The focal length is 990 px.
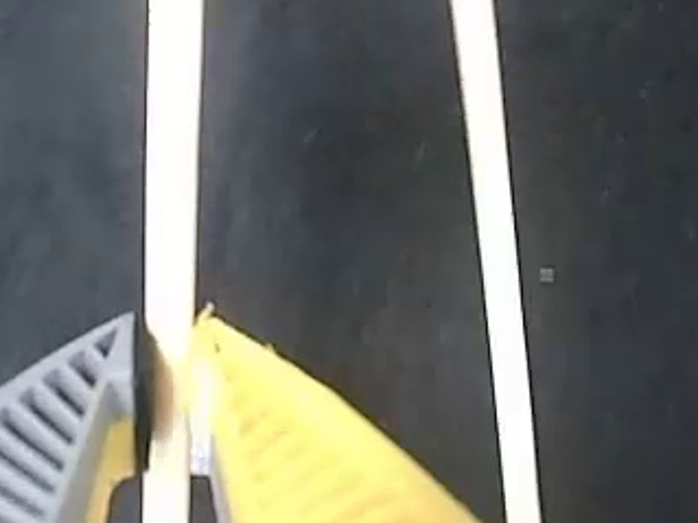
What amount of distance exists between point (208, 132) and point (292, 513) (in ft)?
0.27

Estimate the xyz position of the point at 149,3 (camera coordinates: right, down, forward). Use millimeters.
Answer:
(-33, -43, 162)

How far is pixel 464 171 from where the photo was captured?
17.5cm

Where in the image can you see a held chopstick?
(176, 7)

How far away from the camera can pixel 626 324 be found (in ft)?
0.61

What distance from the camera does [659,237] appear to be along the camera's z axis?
182 mm

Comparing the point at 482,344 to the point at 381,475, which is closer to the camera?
the point at 381,475

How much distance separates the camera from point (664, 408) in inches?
7.50

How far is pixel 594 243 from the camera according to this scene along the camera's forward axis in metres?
0.18

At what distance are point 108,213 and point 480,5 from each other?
72mm

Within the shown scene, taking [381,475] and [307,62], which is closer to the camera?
[381,475]

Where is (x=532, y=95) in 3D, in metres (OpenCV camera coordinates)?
(0.031, -0.028, 0.172)

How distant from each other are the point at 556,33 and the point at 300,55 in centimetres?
4.2

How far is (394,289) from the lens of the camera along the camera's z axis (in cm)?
17.9

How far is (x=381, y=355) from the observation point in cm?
18.2

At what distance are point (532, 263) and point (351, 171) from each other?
36mm

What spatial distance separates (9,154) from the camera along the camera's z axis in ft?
0.54

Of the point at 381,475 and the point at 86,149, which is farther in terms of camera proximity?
the point at 86,149
